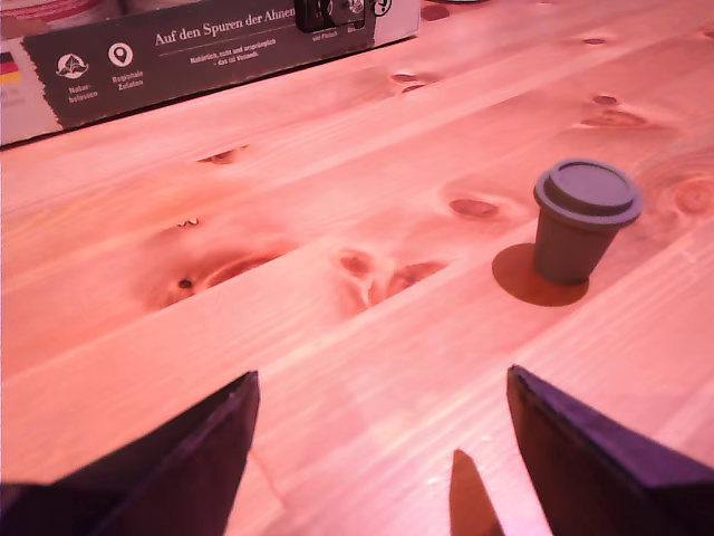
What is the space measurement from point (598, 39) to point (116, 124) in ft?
1.16

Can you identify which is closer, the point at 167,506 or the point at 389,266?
the point at 167,506

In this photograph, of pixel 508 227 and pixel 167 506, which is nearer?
pixel 167 506

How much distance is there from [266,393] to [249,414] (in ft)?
0.15

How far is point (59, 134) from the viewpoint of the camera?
0.29 metres

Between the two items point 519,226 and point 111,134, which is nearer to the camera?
point 519,226

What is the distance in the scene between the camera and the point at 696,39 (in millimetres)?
397

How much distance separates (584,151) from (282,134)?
16.7cm

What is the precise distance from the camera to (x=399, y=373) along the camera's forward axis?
173 mm

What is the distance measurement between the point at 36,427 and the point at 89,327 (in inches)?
1.59

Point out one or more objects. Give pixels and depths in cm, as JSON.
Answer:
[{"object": "table", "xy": [335, 335], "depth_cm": 18.5}, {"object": "dark box", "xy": [201, 50], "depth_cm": 30.7}]

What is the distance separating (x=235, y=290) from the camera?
0.664 feet

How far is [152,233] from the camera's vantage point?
0.749 ft

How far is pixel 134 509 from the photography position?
0.08m

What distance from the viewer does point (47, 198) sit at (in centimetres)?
24.9

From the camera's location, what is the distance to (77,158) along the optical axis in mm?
276

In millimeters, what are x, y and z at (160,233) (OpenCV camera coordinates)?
(-88, -15, 228)

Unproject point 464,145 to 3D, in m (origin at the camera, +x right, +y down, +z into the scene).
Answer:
(0.060, -0.068, 0.282)
